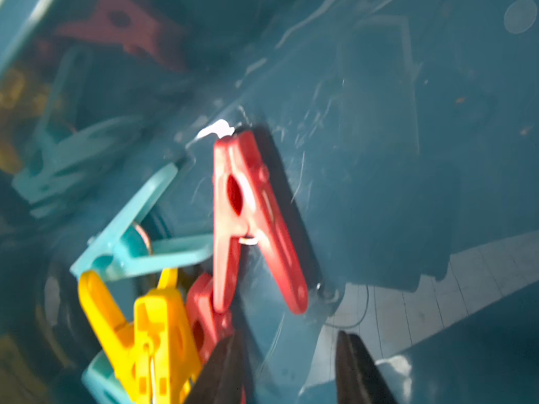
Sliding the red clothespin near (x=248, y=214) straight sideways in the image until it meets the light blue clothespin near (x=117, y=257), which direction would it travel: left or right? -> left
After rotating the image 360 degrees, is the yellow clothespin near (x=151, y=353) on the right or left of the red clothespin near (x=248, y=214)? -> left
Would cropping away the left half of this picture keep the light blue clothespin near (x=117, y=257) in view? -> no
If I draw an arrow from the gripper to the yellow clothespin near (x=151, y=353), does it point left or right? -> left
